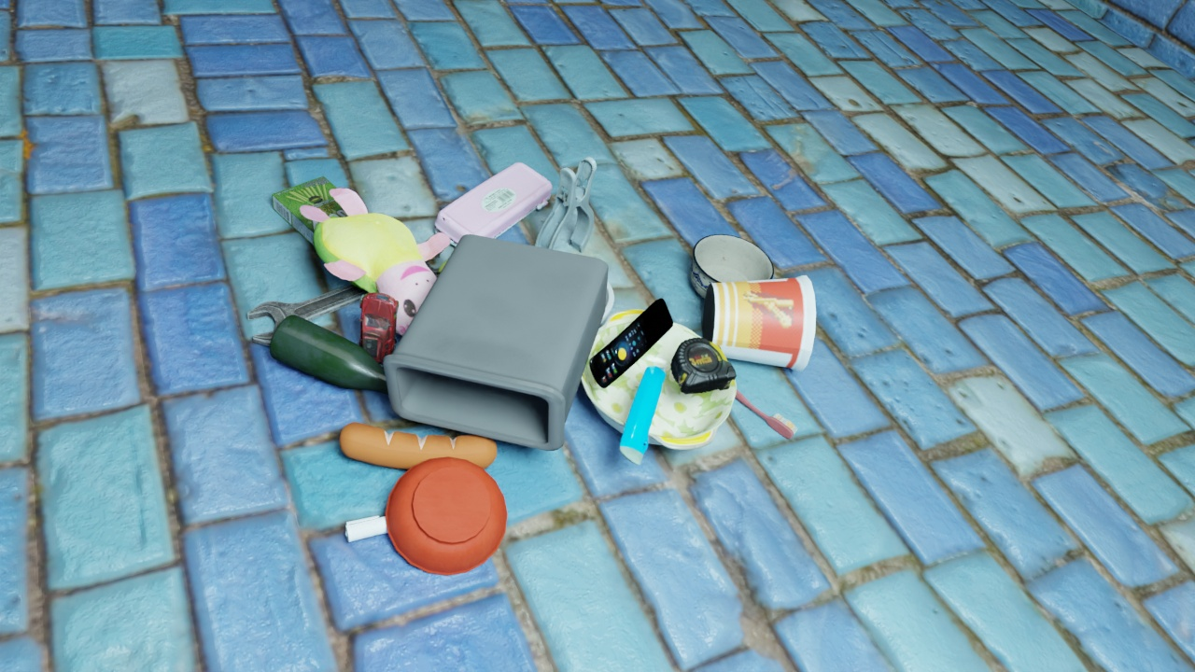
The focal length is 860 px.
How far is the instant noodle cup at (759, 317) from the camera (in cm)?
110.7
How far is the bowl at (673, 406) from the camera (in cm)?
102.2
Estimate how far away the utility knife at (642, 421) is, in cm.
94.5
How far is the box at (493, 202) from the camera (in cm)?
123.1
